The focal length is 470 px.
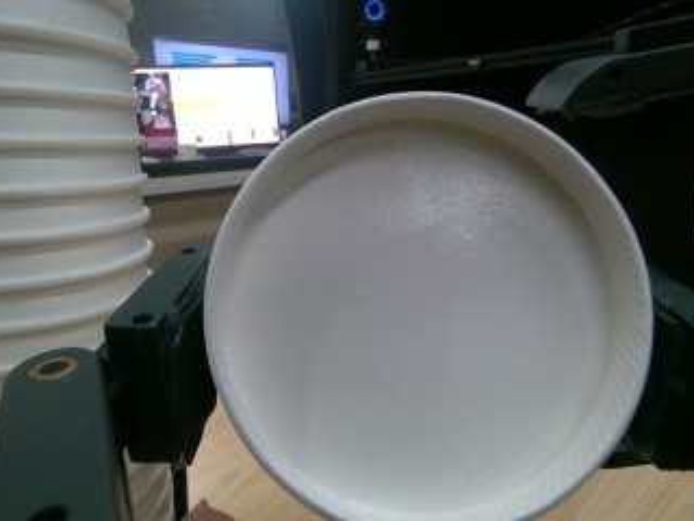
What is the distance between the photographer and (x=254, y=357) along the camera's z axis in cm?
8.1

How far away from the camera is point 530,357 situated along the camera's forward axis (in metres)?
0.082

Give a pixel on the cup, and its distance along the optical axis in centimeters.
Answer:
[423,302], 8.3 centimeters

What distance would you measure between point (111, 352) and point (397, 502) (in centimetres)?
5.1

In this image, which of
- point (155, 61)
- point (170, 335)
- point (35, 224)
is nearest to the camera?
point (170, 335)

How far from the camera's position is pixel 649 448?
0.255ft

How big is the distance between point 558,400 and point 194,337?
63 mm

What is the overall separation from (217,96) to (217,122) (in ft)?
0.366

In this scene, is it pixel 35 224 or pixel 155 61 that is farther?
pixel 155 61

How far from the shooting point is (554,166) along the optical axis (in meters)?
0.083

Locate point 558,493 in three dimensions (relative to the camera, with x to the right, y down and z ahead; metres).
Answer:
(0.032, 0.035, 0.070)

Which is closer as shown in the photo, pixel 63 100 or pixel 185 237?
pixel 63 100

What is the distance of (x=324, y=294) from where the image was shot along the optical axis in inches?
3.31

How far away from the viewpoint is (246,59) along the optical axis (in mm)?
2153

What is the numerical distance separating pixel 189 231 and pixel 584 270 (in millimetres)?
1789

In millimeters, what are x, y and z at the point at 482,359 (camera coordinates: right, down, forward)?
(24, 17, 82)

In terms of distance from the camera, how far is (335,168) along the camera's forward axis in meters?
0.086

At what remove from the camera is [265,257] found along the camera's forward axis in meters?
0.084
